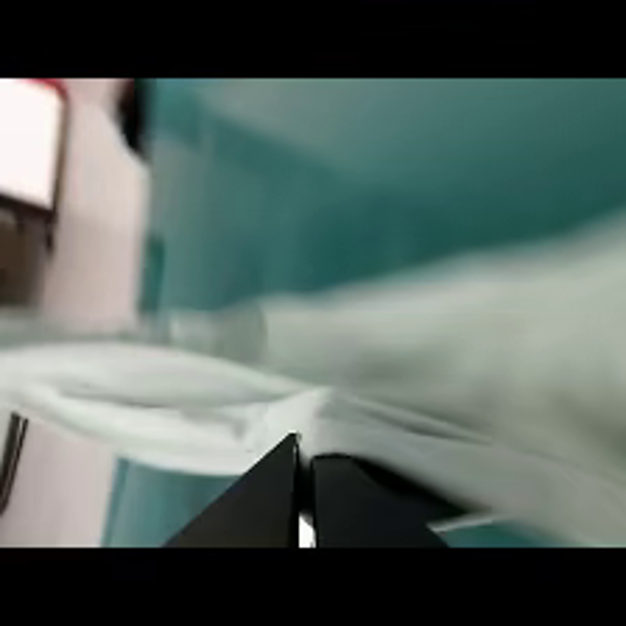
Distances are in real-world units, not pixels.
Q: Any idea how far the spot at pixel (280, 470) is from the spot at pixel (342, 465)?
A: 0.5 inches.
Q: Say the depth of the spot at pixel (199, 526).
A) 4.5 inches
B) 2.7 inches
A: A
Q: what is distance of the spot at pixel (342, 465) to the camera
A) 5.5 inches
B) 3.0 inches
A: A
Q: What's the spatial distance between the spot at pixel (342, 496) and the spot at pixel (261, 507)?
A) 0.6 inches
B) 1.3 inches
A: A
